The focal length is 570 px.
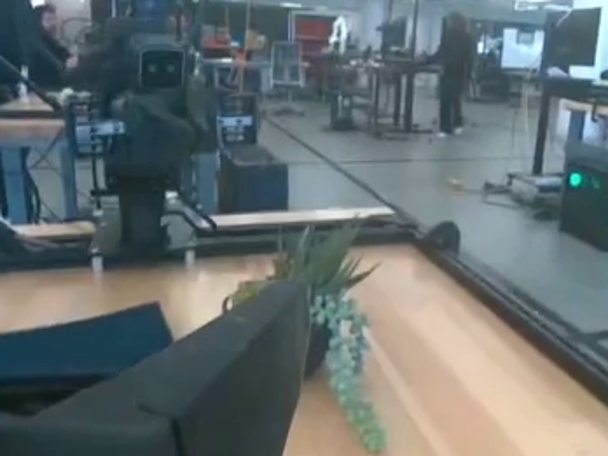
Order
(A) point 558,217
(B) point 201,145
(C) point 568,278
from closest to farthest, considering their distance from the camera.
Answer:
(B) point 201,145 → (C) point 568,278 → (A) point 558,217

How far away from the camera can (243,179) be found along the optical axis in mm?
2036

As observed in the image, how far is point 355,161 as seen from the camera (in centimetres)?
379.3

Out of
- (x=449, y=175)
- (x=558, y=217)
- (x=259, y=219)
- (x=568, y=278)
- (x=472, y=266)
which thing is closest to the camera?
(x=472, y=266)

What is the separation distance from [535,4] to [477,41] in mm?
465

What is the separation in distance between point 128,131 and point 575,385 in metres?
0.470

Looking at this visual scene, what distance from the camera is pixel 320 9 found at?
3954mm

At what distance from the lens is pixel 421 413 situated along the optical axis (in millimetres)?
434

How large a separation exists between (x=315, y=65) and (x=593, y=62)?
1.939m

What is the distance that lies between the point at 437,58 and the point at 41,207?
3094mm

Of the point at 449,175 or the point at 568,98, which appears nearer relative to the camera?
the point at 568,98

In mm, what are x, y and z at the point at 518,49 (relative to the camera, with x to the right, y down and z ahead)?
(1520, -1272, 3843)

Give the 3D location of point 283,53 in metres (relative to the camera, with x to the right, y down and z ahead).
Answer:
(-0.127, -1.232, 4.062)

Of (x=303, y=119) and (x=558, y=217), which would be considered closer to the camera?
(x=558, y=217)

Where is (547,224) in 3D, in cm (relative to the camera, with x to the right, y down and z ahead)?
(130.9, -1.9, 289.8)

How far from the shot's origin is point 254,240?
0.745 m

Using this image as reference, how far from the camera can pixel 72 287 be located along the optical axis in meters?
0.653

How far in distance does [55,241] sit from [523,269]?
2.019m

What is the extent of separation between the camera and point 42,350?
50.1cm

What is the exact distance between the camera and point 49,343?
1.668ft

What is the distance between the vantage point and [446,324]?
0.568 metres

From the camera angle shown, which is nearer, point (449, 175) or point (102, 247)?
point (102, 247)

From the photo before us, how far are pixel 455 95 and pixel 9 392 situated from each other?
156.50 inches
